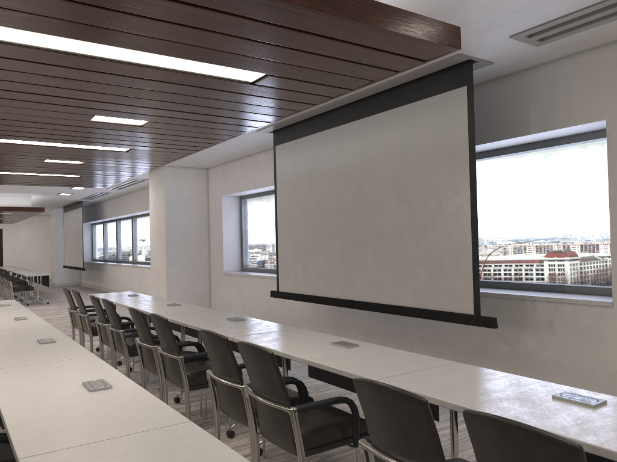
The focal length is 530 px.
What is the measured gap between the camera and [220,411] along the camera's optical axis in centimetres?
339

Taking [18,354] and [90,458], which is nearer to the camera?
[90,458]

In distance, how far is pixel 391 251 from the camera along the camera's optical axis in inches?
207

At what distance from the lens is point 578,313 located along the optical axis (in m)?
4.37

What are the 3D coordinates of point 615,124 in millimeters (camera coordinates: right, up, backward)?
(2362, 825, -4111)

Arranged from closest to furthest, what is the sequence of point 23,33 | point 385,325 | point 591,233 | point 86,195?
point 23,33, point 591,233, point 385,325, point 86,195

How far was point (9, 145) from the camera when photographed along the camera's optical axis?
522 cm

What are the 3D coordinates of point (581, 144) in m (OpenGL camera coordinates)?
(2.43, 0.77, -4.76)

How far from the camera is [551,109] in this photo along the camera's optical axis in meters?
4.54

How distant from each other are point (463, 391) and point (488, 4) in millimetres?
2450

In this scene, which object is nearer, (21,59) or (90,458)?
(90,458)

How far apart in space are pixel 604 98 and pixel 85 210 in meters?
18.5

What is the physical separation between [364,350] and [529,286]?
263cm

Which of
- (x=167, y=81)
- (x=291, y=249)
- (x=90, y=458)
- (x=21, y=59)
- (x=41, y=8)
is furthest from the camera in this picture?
(x=291, y=249)

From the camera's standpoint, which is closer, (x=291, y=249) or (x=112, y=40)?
(x=112, y=40)

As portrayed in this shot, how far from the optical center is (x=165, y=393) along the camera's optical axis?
424cm

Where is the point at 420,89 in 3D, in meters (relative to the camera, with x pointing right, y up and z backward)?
(1.03, 1.30, -4.92)

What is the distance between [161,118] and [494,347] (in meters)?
3.63

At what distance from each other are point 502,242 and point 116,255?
14.7 m

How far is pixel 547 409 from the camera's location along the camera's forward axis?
2.04 metres

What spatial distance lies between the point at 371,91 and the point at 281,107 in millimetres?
1572

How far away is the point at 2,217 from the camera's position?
16912 mm

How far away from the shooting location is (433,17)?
358 centimetres
